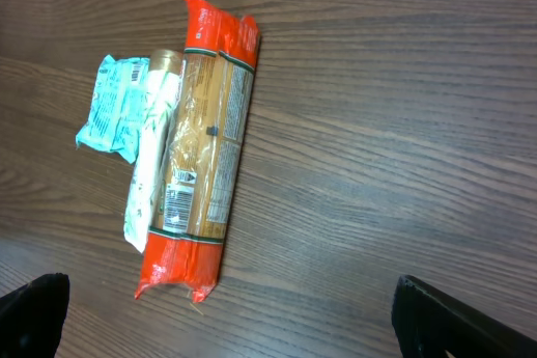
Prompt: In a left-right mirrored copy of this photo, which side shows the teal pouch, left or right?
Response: Right.

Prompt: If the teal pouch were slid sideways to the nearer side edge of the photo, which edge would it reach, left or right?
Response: Left.

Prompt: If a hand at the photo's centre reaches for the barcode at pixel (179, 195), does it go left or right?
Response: Left.

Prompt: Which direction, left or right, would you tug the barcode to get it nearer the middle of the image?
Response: Right.

